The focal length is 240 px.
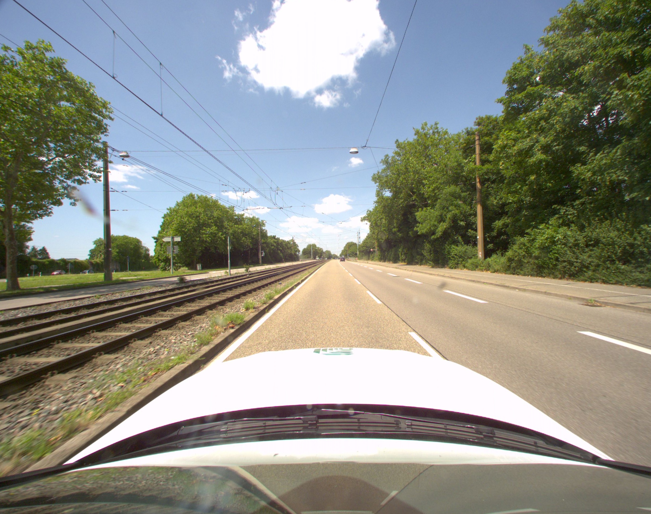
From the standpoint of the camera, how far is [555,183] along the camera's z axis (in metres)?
13.4

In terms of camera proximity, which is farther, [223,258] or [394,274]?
[223,258]

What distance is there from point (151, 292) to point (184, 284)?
332 cm

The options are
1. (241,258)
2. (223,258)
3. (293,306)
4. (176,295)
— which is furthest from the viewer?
(241,258)

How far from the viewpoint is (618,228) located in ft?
33.4

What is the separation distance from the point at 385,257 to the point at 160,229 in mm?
53366

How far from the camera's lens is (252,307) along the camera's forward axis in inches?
254

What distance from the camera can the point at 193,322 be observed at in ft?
19.4

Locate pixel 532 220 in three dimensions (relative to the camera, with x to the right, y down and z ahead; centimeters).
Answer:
(1251, -216, 1508)

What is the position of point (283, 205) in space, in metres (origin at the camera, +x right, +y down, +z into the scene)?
(-3.96, -4.21, 20.89)

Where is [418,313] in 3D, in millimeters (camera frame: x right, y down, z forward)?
(2352, 1522, 6478)

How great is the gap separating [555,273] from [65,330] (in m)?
19.6

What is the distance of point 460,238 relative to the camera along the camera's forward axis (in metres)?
23.3

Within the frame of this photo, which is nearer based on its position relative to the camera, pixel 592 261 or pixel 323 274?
pixel 592 261

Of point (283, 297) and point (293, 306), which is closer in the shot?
point (293, 306)

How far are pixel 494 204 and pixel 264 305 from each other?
72.1 feet

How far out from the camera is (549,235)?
13.1m

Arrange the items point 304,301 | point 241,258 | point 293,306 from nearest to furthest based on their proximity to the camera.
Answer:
1. point 293,306
2. point 304,301
3. point 241,258

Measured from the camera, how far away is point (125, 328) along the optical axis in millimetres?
5799

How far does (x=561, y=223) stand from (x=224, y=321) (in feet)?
58.1

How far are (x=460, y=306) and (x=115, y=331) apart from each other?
9.10 meters

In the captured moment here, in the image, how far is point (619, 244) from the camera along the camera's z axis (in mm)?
10075

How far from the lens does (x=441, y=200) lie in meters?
24.5
